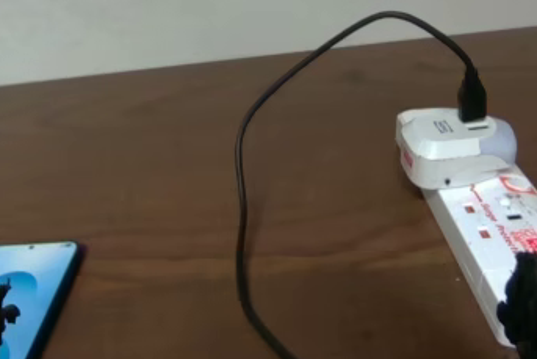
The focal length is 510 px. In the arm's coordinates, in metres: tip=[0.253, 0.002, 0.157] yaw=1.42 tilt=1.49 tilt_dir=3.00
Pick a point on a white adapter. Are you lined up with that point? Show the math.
White adapter: pixel (454, 140)
Spot straight below the gripper: below the image
Error right in the image ≈ 0.124 m
Error up in the image ≈ 0.213 m
Image right, in the arm's axes = (cos(yaw), sin(yaw)) = (cos(1.42), sin(1.42)) = (0.150, 0.989)
Image up, in the arm's axes = (-sin(yaw), cos(yaw)) = (-0.989, 0.150)
Move = error right · image right + error up · image up = 0.124 · (0.150, 0.989) + 0.213 · (-0.989, 0.150) = (-0.192, 0.155) m
New position = tip + move = (0.253, 0.002) + (-0.192, 0.155) = (0.061, 0.157) m
Length of the move = √((-0.192)² + 0.155²) = 0.247 m
Lined up (within 0.02 m)? 0.247 ≥ 0.02, so no
